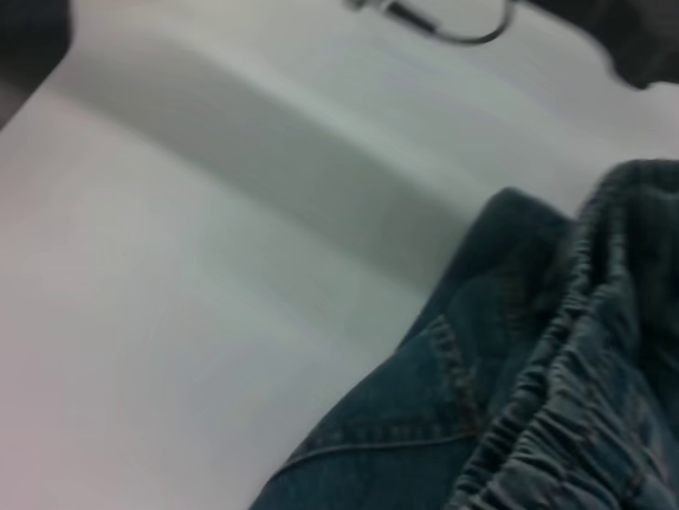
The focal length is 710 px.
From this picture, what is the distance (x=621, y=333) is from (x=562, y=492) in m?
0.08

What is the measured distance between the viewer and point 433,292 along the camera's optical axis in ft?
1.12

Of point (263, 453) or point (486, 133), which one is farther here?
point (486, 133)

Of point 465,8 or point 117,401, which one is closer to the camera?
point 117,401

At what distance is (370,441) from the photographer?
0.885 ft

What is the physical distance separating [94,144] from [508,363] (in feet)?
0.67

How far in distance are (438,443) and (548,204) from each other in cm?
18.6

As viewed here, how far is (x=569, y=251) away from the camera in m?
0.33

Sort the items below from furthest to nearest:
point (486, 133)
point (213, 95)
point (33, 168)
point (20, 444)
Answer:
point (486, 133) > point (213, 95) > point (33, 168) > point (20, 444)

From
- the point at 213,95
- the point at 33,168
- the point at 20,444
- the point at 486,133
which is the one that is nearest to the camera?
the point at 20,444

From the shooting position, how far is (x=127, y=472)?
26.4 centimetres

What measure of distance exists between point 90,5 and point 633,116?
340 millimetres

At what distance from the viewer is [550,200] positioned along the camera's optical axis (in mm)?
412

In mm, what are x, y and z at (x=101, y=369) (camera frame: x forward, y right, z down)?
(277, -91, 44)

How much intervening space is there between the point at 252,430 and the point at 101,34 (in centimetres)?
20.2

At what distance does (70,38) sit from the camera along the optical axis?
34.2 cm

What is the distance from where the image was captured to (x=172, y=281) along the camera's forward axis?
0.30 metres

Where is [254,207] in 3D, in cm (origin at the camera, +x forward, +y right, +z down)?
(33.6, -4.0, -2.2)

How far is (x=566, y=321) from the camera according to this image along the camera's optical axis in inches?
11.48

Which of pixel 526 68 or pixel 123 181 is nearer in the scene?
pixel 123 181

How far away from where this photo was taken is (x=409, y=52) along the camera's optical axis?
1.395ft

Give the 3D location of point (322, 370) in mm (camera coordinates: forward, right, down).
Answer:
(310, -7, 50)

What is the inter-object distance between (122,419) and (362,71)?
0.23m
